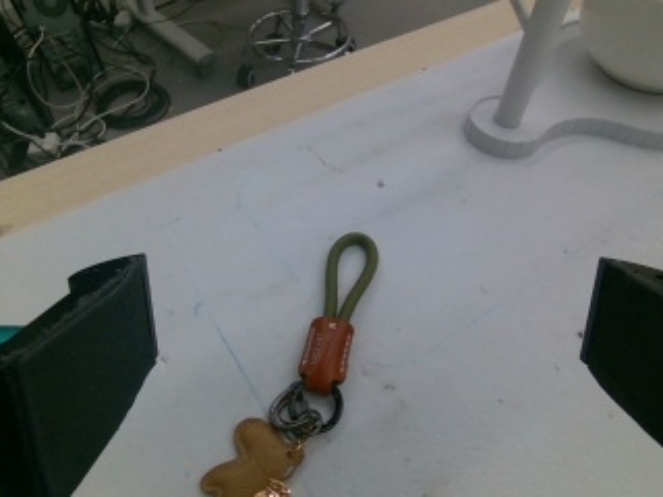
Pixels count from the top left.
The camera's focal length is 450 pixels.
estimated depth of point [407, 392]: 0.23 m
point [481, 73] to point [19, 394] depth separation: 0.35 m
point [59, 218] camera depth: 0.29 m
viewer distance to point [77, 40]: 1.33 m
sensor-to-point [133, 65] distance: 1.49 m
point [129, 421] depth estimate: 0.21 m
